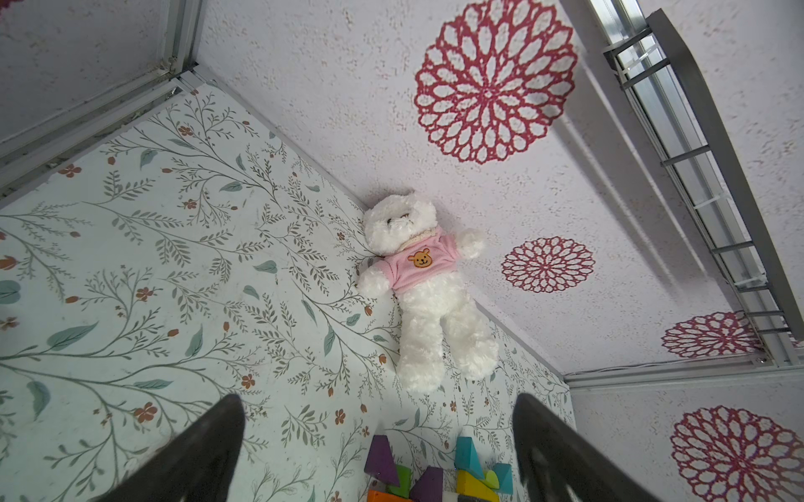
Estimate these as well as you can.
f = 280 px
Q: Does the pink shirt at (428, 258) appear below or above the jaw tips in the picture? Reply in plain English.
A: In the picture, the pink shirt at (428, 258) is above the jaw tips.
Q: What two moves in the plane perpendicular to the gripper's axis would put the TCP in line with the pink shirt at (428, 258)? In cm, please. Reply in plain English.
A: In the gripper's own frame, pointing the fingers straight at the pink shirt at (428, 258) calls for a shift of 7.4 cm right and 13.4 cm down.
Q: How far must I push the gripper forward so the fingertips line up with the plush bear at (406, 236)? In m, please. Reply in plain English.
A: Along the gripper's pointing direction, the plush bear at (406, 236) lies ahead of the fingertips by 0.358 m.
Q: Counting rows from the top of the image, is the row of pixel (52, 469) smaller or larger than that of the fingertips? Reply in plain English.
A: The row number is larger for pixel (52, 469).
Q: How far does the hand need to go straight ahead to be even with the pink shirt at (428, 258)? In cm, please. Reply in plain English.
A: Ignoring sideways offset, the pink shirt at (428, 258) is ahead of the fingertips along the gripper's pointing direction by 34.2 cm.
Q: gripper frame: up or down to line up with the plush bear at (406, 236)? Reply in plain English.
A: In the tool frame, pointing straight at the plush bear at (406, 236) requires the gripper to move down.
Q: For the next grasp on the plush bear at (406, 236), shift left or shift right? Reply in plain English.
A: In this image, the plush bear at (406, 236) sits on the gripper's right.
